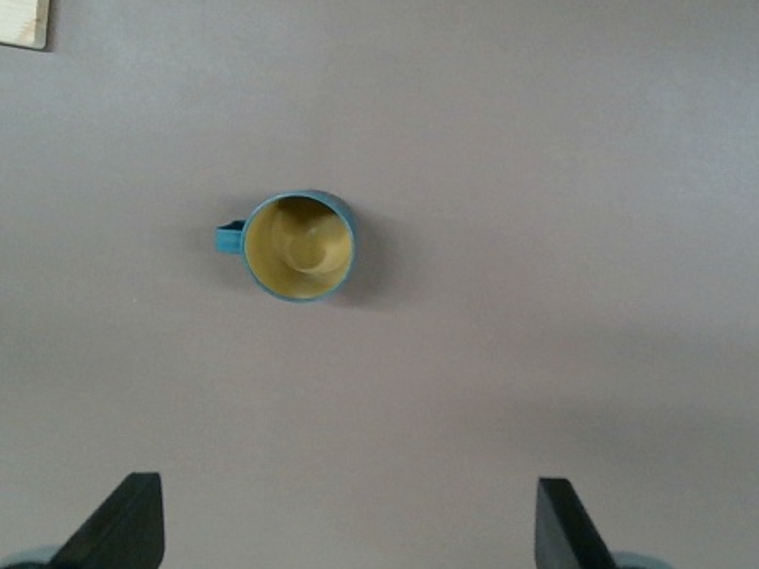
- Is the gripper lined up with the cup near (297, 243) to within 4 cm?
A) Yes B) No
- B)
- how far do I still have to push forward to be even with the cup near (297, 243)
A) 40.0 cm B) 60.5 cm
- A)
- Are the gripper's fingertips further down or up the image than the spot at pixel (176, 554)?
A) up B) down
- A)
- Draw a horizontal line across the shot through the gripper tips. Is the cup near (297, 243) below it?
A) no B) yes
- A)
